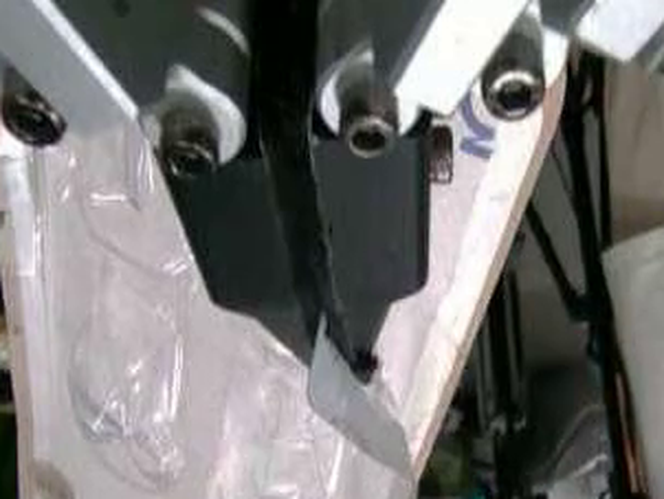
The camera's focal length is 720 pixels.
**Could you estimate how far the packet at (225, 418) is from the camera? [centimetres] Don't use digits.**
Eighteen centimetres

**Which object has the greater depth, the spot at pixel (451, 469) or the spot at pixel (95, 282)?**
The spot at pixel (451, 469)

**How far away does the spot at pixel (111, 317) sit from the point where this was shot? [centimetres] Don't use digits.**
Eighteen centimetres

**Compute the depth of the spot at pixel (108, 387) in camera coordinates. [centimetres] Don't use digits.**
Eighteen centimetres

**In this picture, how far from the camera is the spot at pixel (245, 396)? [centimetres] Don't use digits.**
Seventeen centimetres

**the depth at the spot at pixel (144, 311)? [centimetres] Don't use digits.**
Seventeen centimetres

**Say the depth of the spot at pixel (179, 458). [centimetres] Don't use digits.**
Nineteen centimetres

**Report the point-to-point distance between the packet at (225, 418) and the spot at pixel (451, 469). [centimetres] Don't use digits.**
Four hundred forty-seven centimetres

